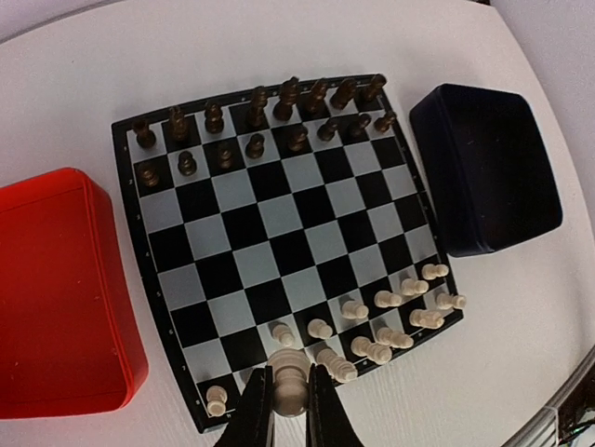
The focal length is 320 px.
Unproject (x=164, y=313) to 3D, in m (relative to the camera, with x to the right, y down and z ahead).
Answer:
(-0.100, 0.076, 0.232)

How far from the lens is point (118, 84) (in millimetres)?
273

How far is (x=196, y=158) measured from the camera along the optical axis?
260 millimetres

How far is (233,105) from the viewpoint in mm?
276

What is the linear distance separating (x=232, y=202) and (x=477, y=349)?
31.8 cm

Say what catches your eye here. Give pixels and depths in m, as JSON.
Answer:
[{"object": "board", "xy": [279, 233], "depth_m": 0.264}]

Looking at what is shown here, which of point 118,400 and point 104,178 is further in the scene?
point 104,178

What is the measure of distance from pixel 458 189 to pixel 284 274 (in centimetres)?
18.9

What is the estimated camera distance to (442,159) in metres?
0.298

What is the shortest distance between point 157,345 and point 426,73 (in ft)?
1.436

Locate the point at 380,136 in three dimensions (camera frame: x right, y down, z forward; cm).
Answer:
(9.3, -8.3, 30.5)

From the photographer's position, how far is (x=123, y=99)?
0.889ft

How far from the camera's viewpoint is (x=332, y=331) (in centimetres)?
25.7

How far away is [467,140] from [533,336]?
0.288 meters

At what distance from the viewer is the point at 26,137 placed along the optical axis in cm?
24.1

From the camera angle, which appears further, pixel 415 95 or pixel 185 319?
pixel 415 95

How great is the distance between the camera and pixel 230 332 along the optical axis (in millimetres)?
240

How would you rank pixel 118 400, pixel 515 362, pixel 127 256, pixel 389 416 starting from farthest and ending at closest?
pixel 515 362 > pixel 389 416 > pixel 127 256 > pixel 118 400
